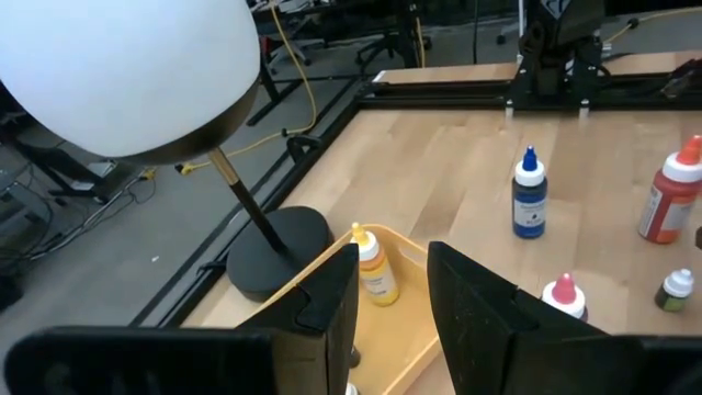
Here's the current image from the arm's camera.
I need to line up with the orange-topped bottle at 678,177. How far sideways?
27.7 cm to the right
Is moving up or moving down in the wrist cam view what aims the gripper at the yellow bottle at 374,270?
down
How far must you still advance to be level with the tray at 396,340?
19.9 cm
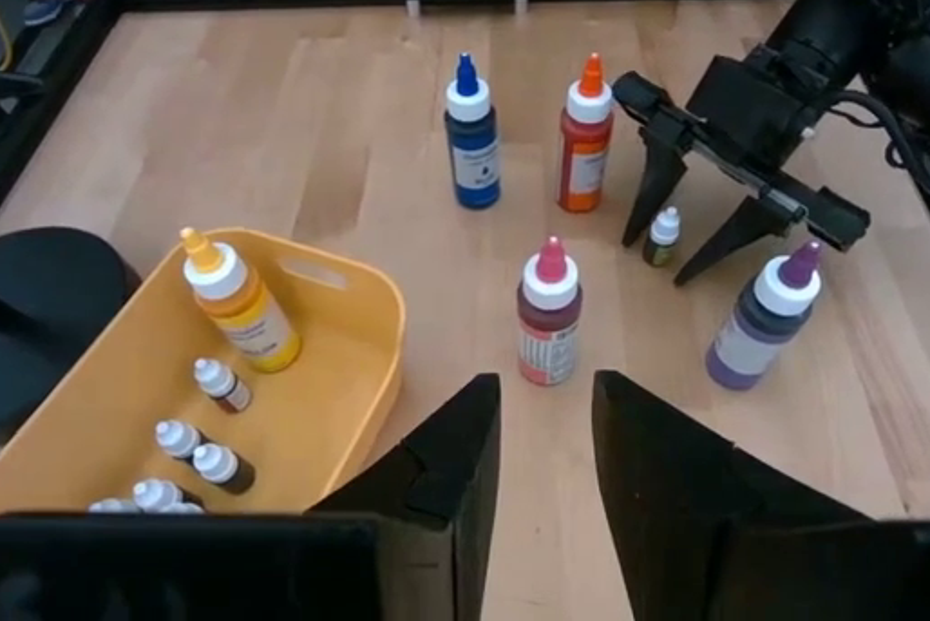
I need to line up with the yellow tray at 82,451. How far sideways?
22.2 cm to the left
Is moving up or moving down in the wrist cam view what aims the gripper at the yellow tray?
down
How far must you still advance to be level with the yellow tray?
15.5 cm
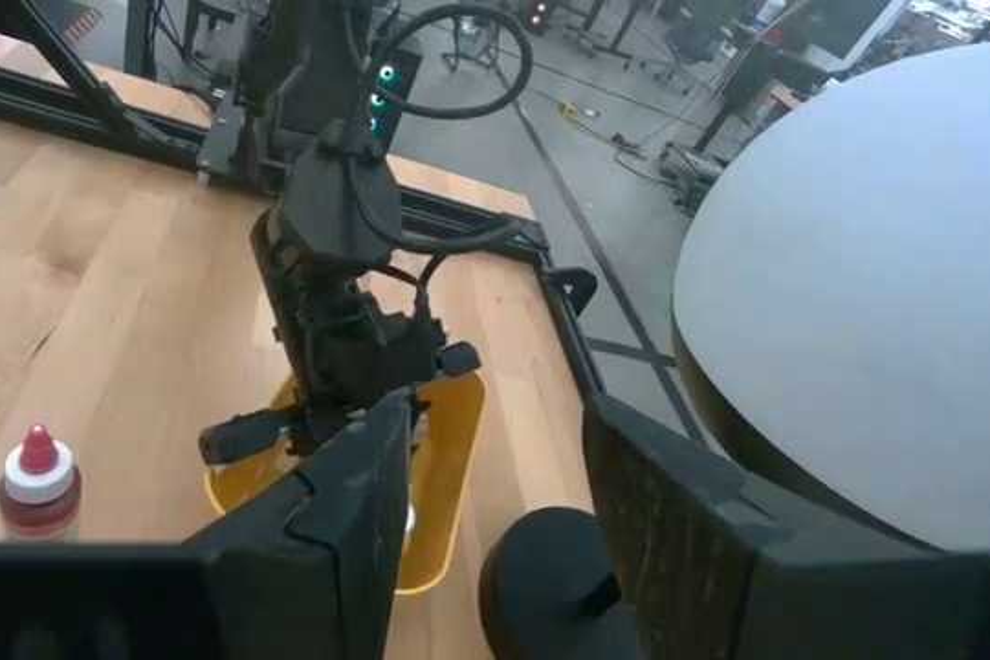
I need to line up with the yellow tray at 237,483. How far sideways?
13.1 cm to the left
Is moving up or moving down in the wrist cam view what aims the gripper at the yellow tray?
down
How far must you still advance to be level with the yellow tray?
21.8 cm
